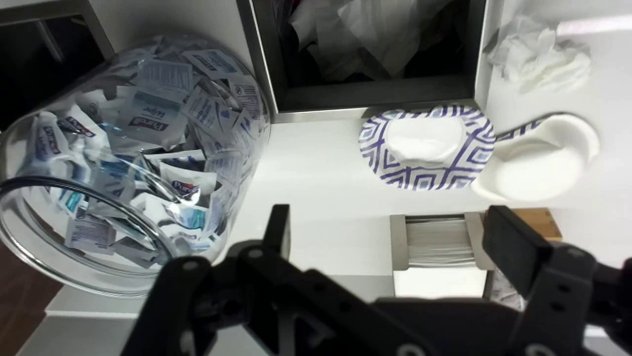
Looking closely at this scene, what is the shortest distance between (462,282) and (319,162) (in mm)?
282

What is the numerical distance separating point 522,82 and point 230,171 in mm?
361

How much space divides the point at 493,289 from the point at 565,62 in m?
0.332

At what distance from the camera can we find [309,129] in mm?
510

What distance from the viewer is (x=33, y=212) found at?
1.158 ft

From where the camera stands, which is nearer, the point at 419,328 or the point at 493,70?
the point at 419,328

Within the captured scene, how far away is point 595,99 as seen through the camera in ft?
1.461

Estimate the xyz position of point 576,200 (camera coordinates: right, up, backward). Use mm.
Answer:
(386, -31, -544)

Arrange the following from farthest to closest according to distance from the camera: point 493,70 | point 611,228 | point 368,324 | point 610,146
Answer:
point 611,228
point 610,146
point 493,70
point 368,324

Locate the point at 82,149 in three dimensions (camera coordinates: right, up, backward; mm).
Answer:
(-212, 27, -325)

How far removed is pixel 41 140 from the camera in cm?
32.5

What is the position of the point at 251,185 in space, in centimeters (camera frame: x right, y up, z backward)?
(-11.1, -1.0, -59.3)

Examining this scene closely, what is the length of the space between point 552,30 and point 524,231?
1.205ft

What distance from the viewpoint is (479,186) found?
539 mm

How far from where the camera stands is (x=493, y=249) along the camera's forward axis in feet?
0.496

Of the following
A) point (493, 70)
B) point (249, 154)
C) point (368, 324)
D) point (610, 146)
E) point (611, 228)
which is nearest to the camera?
point (368, 324)

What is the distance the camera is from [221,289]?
110 millimetres

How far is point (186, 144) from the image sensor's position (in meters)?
0.331

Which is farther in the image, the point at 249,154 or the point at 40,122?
the point at 249,154

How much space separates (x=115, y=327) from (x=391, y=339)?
0.855m

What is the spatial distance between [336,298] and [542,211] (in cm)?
58.0

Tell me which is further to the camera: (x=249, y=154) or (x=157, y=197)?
(x=249, y=154)

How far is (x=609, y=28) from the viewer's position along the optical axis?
39.4 centimetres
